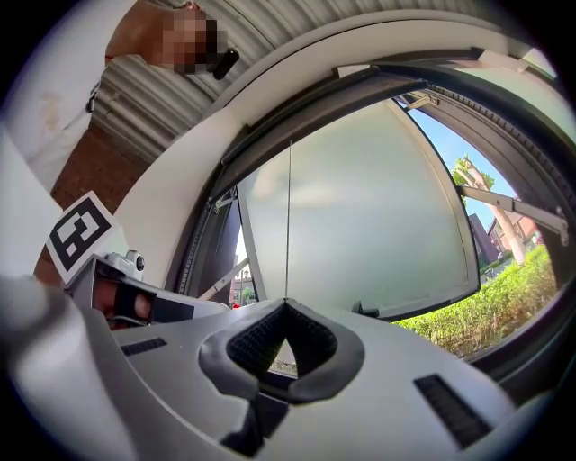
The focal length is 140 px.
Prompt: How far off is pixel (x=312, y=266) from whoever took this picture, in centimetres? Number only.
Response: 48.1

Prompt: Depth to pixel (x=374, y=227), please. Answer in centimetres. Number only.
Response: 38.8

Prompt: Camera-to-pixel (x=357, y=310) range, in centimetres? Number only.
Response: 36.5

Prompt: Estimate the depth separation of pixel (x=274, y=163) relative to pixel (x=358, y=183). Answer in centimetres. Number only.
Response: 18.9

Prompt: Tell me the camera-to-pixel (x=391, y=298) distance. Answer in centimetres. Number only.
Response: 33.0

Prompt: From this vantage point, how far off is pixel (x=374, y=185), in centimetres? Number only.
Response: 39.6

